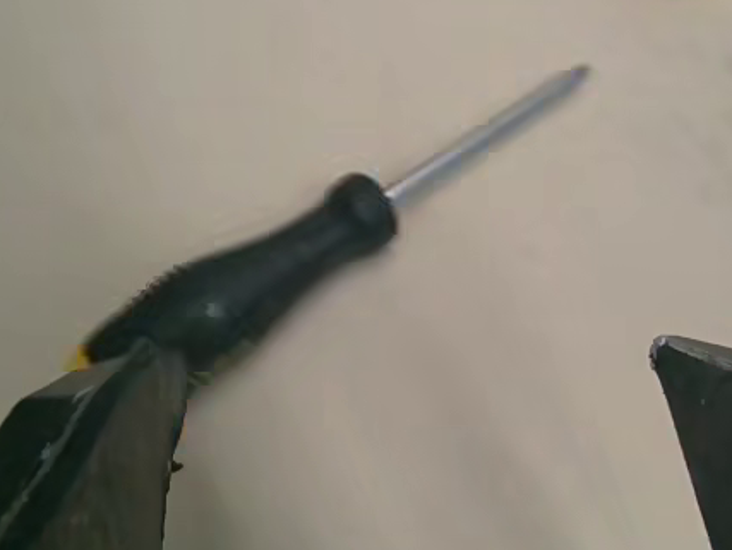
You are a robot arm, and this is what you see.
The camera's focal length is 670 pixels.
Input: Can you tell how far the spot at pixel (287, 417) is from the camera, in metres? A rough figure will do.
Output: 0.14 m
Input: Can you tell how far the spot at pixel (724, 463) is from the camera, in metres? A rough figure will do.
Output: 0.08 m
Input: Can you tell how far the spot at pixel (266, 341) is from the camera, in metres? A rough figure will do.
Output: 0.15 m
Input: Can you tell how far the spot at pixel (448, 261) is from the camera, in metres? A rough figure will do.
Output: 0.16 m
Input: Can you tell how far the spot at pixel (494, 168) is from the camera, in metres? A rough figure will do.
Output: 0.17 m
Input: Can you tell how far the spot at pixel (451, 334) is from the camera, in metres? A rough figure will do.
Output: 0.15 m
